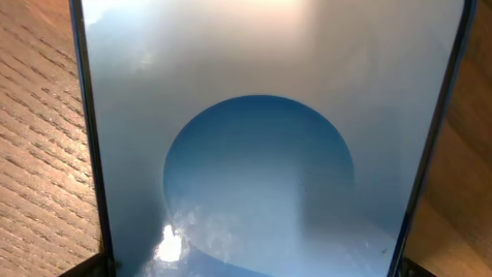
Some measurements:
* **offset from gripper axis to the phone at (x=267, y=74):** 4 mm right; 56 mm up.
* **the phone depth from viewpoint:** 69 mm.
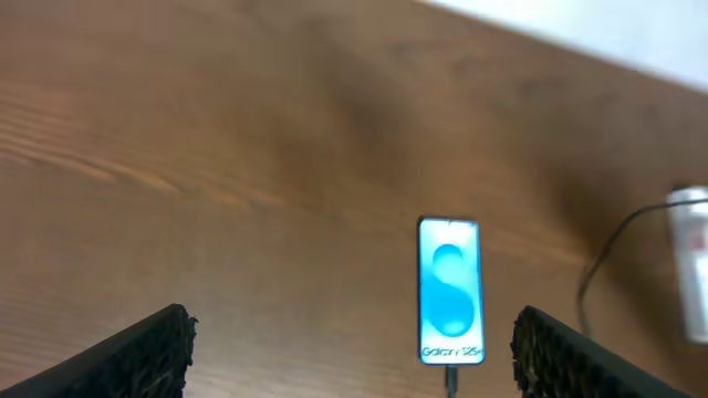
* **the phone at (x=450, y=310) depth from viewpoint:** 397 mm.
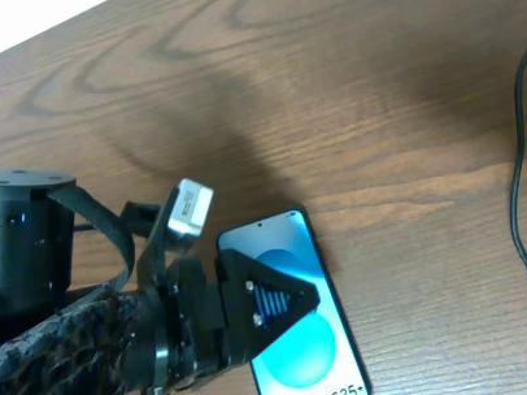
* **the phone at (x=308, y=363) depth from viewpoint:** 319 mm.
